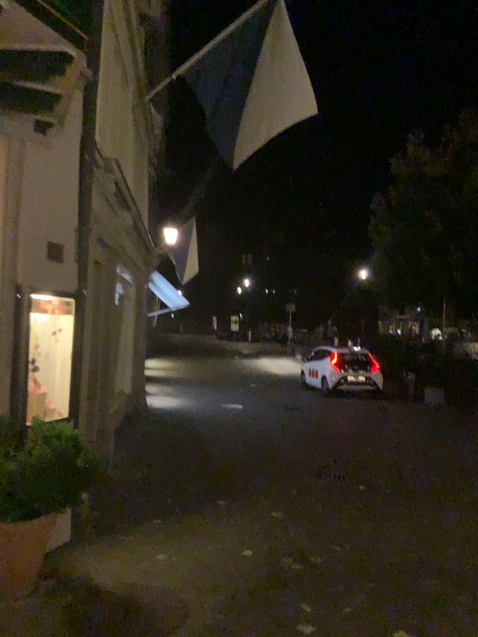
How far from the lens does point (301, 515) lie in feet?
16.3

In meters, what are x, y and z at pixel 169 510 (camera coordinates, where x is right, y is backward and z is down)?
(-0.64, -4.95, 1.84)

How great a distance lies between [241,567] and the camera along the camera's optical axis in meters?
3.84

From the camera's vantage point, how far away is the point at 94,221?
4660 mm

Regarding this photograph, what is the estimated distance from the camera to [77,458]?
324 cm

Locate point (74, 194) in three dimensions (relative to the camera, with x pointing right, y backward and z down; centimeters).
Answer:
(-126, -412, -91)

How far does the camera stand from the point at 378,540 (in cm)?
444

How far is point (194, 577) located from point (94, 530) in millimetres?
1196

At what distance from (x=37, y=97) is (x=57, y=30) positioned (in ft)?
2.01

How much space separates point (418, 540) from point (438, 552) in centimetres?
25

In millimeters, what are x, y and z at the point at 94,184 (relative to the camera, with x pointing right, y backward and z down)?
(-1204, -4488, -1070)

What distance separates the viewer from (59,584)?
11.2ft

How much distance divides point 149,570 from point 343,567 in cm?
140

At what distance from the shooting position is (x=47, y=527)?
3248 millimetres

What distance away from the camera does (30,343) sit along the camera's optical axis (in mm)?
3828

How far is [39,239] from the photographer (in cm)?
383
